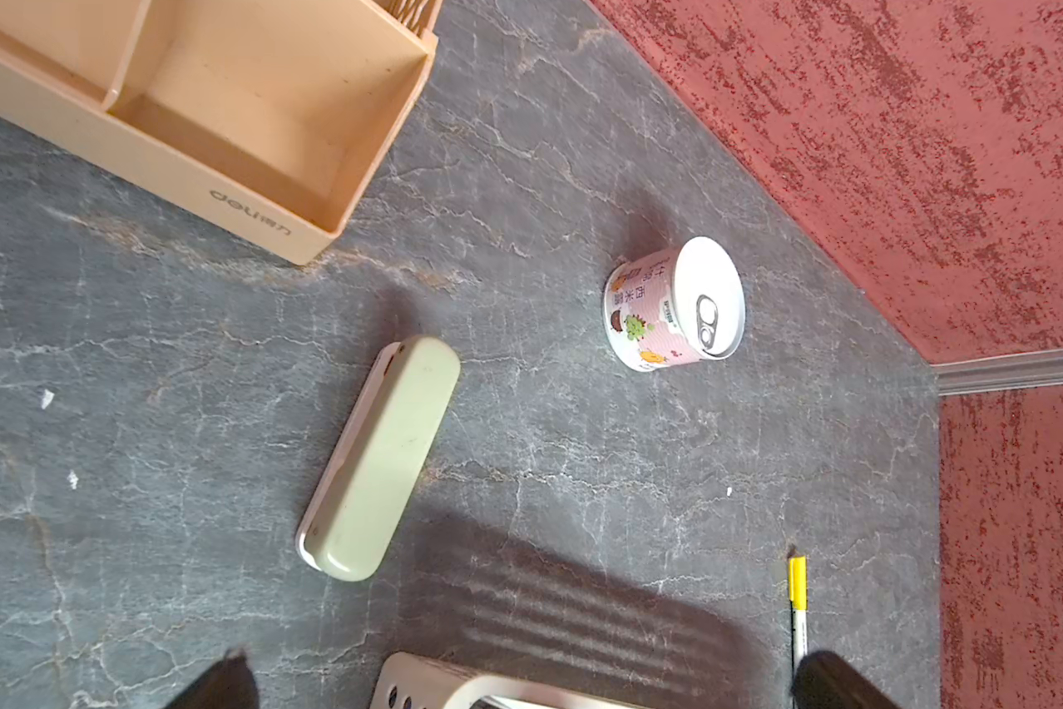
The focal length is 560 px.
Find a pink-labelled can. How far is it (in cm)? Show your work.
Pixel: (672, 297)
Edge pixels: (604, 315), (744, 292)
Span in the image = √((744 - 604)² + (315 - 292)²) = 142 px
Physical span ≈ 9.5 cm
Depth = focal length · physical span / span in the image = 560 · 9.5 / 142 = 37.5 cm
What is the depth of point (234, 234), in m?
0.244
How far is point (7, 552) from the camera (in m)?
0.193
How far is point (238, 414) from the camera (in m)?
0.242
